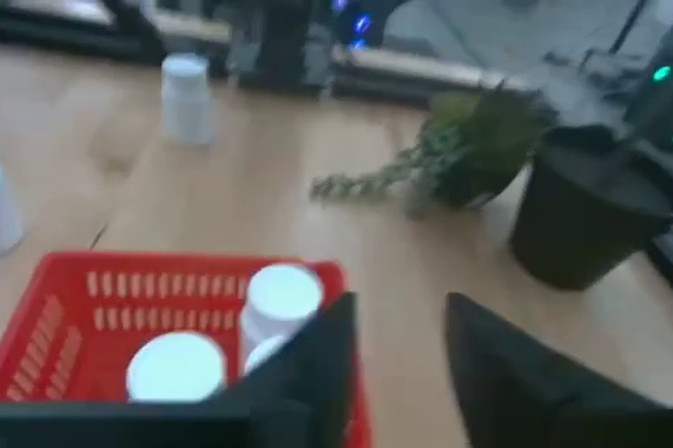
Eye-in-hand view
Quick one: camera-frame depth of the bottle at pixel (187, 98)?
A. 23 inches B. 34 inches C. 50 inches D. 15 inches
D
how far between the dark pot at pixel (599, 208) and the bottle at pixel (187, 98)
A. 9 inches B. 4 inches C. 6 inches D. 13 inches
D
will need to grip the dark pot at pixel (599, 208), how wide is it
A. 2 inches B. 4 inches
B
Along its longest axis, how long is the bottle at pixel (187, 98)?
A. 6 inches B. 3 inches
B
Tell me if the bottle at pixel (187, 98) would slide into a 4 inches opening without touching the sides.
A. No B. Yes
B
